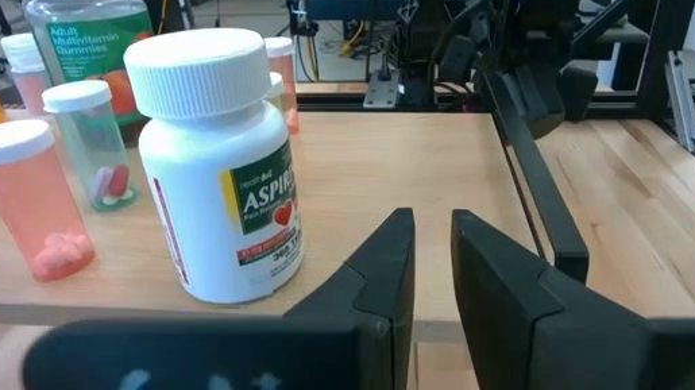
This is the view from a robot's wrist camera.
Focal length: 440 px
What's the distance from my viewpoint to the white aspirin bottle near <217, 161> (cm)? Somewhere near 13.8cm.
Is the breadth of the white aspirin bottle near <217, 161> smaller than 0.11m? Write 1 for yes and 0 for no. 1
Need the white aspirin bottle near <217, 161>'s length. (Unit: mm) Roughly 99mm.
